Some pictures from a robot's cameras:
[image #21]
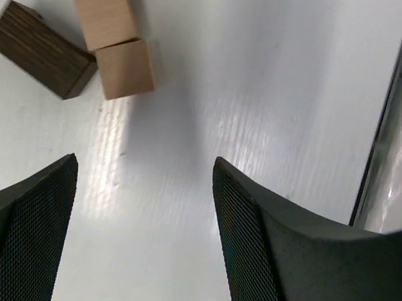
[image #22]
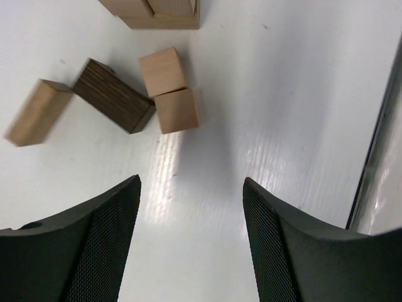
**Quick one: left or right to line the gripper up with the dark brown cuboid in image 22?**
Left.

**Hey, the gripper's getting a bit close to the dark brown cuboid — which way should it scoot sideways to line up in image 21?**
Left.

